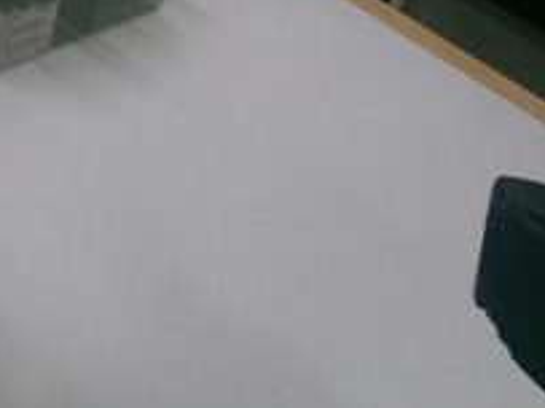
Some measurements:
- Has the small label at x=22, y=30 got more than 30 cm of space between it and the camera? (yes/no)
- No.
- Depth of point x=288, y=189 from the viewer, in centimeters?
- 25.4 cm.
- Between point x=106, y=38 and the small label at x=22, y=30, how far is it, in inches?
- 2.3 in.
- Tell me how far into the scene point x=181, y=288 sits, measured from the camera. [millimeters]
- 194 mm.
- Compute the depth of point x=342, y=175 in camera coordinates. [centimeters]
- 27.9 cm.
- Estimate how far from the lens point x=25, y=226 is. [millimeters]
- 180 mm.
